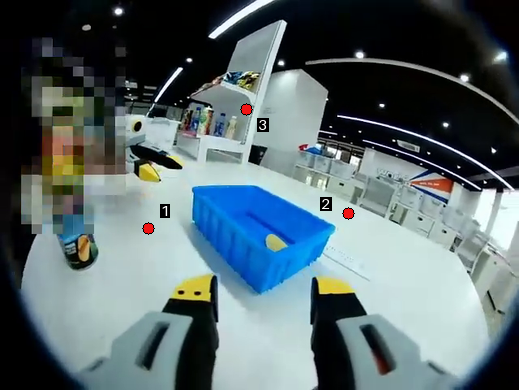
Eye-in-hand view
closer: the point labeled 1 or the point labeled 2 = The point labeled 1.
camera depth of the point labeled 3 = 114.7 centimetres.
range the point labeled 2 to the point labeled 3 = 99.0 centimetres.
